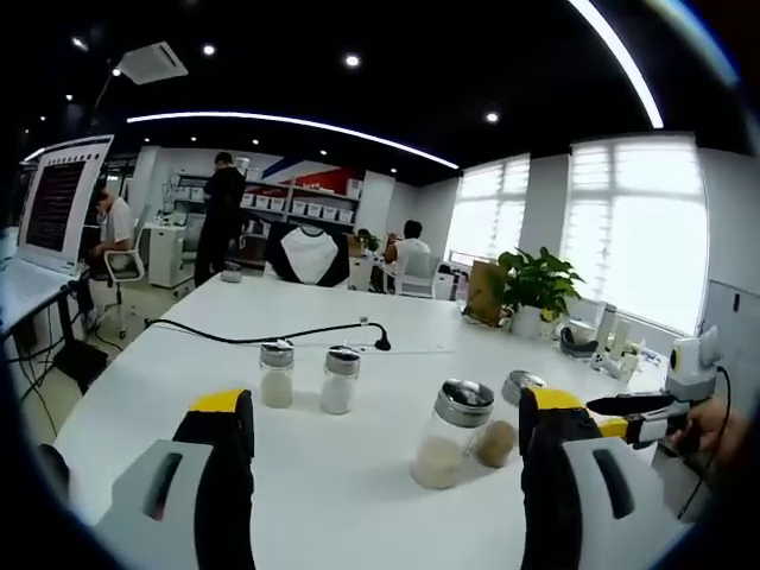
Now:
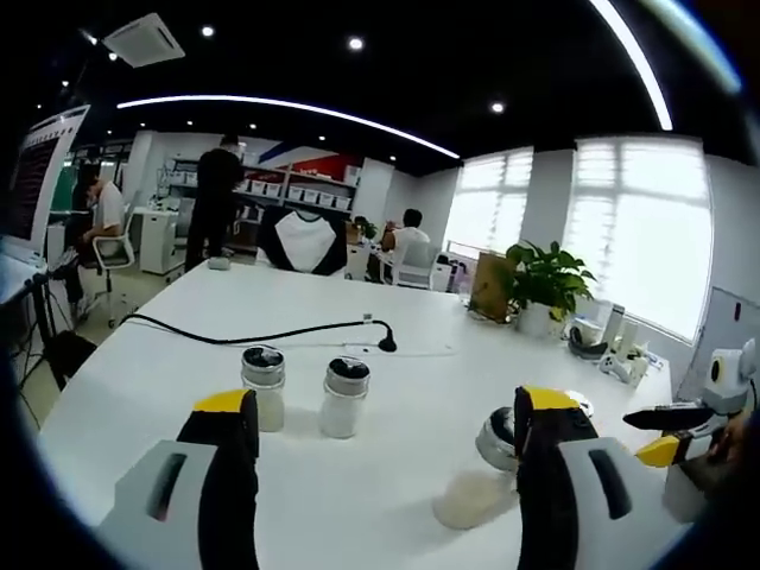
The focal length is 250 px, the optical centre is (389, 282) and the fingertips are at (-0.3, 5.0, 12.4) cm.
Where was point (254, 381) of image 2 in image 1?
[270, 364]
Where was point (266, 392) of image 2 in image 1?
[276, 373]
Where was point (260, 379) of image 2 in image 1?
[275, 361]
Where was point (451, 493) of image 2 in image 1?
[421, 454]
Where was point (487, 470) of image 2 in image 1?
[448, 435]
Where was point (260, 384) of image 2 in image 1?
[274, 366]
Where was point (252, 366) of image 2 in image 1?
[269, 351]
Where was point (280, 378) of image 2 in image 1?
[291, 361]
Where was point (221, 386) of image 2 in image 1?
[231, 379]
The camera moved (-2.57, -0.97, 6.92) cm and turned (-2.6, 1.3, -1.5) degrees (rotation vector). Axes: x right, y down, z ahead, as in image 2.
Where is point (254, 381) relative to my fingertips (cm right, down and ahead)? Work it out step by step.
Match in image 1: (270, 364)
Lens distortion: too large to triangulate
Estimated depth: about 19.3 cm
Right of the camera: about -12.4 cm
Down from the camera: about 9.1 cm
Offset = (right, down, depth) - fingertips = (-12.4, 9.1, 19.3) - (-0.3, 5.0, 12.4) = (-12.1, 4.1, 6.9) cm
If I closed now, would that point be between the fingertips? no
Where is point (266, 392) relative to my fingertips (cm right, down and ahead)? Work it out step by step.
Match in image 1: (276, 373)
Lens distortion: too large to triangulate
Estimated depth: about 20.0 cm
Right of the camera: about -11.6 cm
Down from the camera: about 10.4 cm
Offset = (right, down, depth) - fingertips = (-11.6, 10.4, 20.0) - (-0.3, 5.0, 12.4) = (-11.3, 5.4, 7.6) cm
If I closed now, would that point be between the fingertips? no
